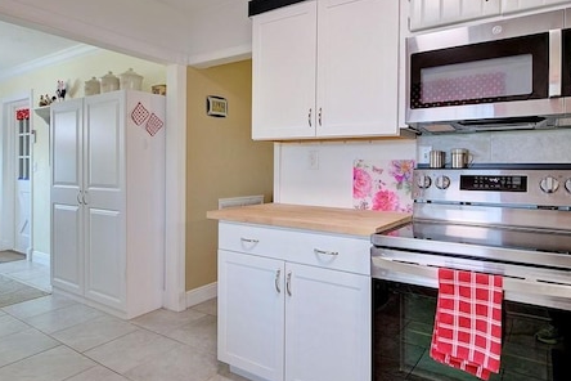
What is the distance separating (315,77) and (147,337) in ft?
6.89

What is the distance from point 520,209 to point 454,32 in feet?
2.79

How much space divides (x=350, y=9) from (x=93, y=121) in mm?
2322

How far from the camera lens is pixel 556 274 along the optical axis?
1241 mm

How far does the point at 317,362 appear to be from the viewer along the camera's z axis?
1.83 meters

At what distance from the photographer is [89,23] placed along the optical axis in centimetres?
247

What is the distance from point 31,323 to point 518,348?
3206 millimetres

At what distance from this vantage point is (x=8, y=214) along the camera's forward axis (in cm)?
536

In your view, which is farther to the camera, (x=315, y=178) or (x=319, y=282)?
(x=315, y=178)

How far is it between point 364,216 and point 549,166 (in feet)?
2.85

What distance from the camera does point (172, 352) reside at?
8.24ft

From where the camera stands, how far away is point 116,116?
297 cm

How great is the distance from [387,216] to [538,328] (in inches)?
31.9

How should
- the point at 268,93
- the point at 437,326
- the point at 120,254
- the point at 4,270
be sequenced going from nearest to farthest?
1. the point at 437,326
2. the point at 268,93
3. the point at 120,254
4. the point at 4,270

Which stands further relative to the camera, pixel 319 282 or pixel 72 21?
pixel 72 21

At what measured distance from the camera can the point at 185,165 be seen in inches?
125

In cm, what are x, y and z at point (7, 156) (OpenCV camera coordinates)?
(-384, -48, 526)

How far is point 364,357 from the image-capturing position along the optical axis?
1676mm

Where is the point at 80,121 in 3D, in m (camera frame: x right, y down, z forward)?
(-1.76, -0.60, 3.24)

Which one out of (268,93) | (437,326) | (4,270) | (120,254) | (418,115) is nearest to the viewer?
(437,326)

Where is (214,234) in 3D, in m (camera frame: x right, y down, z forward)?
(-0.65, 0.40, 3.51)

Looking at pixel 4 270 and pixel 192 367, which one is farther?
pixel 4 270

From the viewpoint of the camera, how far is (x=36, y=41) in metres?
3.88
